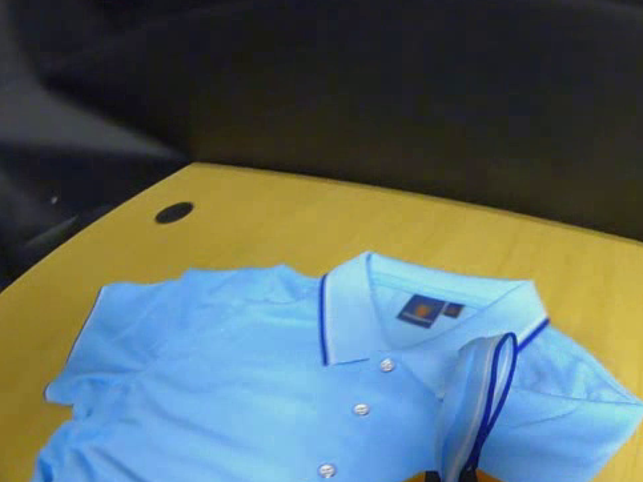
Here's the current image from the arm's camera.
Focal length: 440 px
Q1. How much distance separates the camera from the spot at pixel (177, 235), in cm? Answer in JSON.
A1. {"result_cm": 47.3}

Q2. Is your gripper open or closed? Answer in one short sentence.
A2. My gripper is closed, pinching a fold of fabric.

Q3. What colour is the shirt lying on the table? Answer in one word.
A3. Blue

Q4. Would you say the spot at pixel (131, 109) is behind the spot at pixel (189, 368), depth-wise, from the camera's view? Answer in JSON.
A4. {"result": true}

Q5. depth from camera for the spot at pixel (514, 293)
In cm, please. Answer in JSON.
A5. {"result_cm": 29.0}

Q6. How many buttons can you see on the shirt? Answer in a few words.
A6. Three buttons

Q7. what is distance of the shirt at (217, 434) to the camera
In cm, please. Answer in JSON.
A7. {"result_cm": 23.2}

